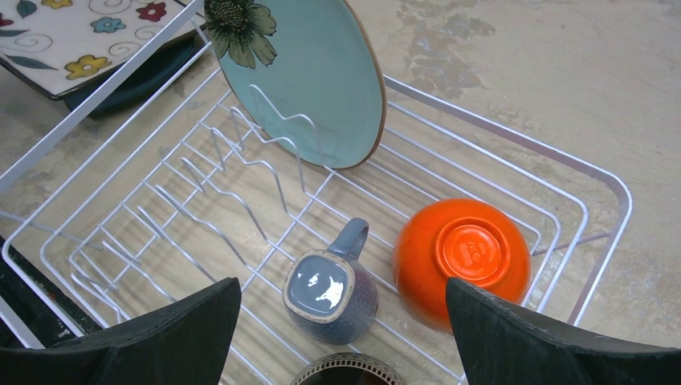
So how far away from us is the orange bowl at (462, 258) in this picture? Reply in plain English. The camera is separated from the orange bowl at (462, 258) by 24.3cm.
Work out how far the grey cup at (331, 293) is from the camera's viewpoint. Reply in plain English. The grey cup at (331, 293) sits 21.2cm from the camera.
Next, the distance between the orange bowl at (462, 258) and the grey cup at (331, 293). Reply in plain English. Taking depth into account, the orange bowl at (462, 258) and the grey cup at (331, 293) are 9.7cm apart.
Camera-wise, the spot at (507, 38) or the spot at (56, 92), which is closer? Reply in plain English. For the spot at (507, 38) versus the spot at (56, 92), closer to the camera is the spot at (56, 92).
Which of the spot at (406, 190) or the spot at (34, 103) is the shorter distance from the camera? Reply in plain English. Comparing how far the spot at (406, 190) and the spot at (34, 103) are from the camera, the nearer is the spot at (406, 190).
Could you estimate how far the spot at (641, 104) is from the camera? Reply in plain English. The spot at (641, 104) sits 36.4cm from the camera.
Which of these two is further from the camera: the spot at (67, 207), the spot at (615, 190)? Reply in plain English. From the camera's viewpoint, the farther of the spot at (67, 207) and the spot at (615, 190) is the spot at (67, 207).
